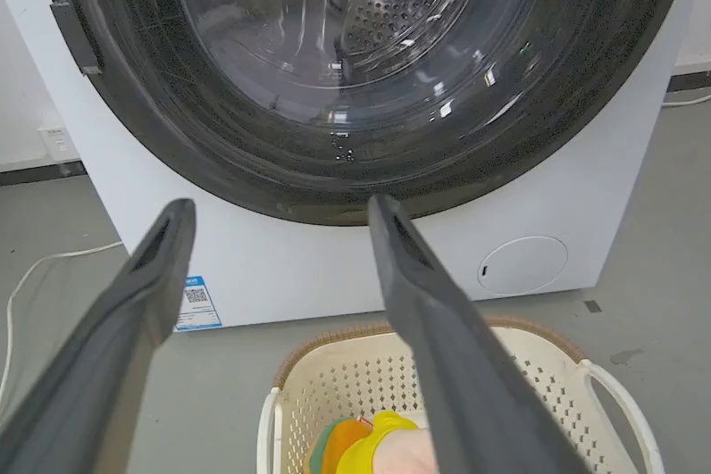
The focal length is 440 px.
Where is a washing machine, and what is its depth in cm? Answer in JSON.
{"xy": [327, 40], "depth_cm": 43.8}
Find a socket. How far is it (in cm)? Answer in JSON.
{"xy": [53, 134], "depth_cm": 107.0}
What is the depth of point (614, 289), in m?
0.619
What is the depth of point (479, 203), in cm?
50.1
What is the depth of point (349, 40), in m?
0.438
